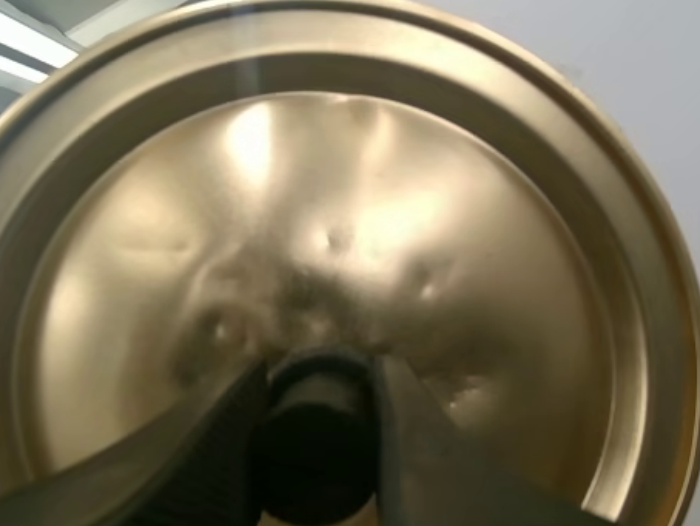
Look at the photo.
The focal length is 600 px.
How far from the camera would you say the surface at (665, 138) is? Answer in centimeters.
The distance between the lens and the surface at (665, 138) is 36.6 centimeters.
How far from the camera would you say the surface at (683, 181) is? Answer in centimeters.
The distance between the lens and the surface at (683, 181) is 36.6 centimeters.
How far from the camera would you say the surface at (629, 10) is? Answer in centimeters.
The distance between the lens and the surface at (629, 10) is 38.8 centimeters.
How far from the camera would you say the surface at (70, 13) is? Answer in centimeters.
The distance between the lens and the surface at (70, 13) is 278.1 centimeters.
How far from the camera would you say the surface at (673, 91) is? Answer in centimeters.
The distance between the lens and the surface at (673, 91) is 37.2 centimeters.
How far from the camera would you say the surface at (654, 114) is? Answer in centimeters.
The distance between the lens and the surface at (654, 114) is 36.9 centimeters.
